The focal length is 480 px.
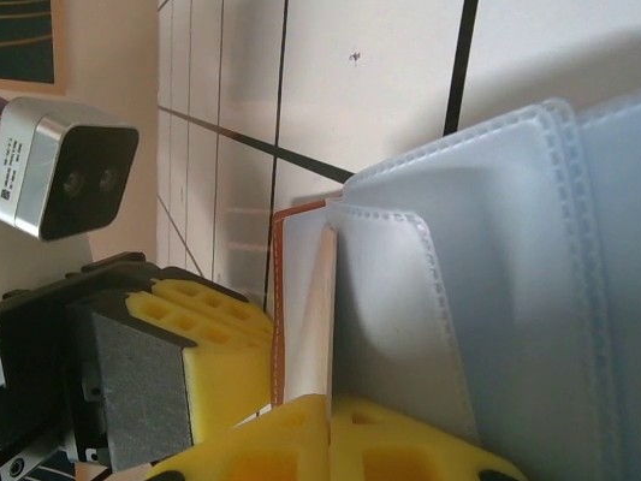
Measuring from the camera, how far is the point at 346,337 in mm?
93

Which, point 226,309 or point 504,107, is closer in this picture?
point 504,107

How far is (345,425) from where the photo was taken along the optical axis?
7.6cm

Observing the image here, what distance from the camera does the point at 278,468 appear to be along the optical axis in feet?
0.23

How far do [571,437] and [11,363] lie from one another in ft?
0.50

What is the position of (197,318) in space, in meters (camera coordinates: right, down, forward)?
(-0.044, 0.028, 0.169)

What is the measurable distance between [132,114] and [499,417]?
1.970ft

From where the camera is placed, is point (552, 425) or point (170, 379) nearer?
point (552, 425)

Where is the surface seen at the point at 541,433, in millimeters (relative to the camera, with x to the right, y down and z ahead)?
(30, 26, 64)

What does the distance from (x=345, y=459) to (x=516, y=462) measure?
0.03 meters

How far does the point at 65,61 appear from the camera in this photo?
1.787 ft

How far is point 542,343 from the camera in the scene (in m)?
0.06

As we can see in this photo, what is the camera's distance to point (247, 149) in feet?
0.72

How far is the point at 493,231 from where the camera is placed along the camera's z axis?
0.07 m

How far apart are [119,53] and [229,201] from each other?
413 millimetres

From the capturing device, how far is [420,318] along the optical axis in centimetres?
8.0

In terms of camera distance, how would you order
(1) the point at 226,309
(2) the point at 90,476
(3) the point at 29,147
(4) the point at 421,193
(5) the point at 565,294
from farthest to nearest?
(2) the point at 90,476 > (1) the point at 226,309 > (3) the point at 29,147 > (4) the point at 421,193 > (5) the point at 565,294

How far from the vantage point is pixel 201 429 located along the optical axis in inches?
5.98

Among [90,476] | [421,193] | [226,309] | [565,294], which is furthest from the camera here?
[90,476]

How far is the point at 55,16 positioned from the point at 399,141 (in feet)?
1.89

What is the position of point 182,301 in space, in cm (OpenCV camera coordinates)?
(-5.2, 2.3, 17.9)

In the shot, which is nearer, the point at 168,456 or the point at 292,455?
the point at 292,455
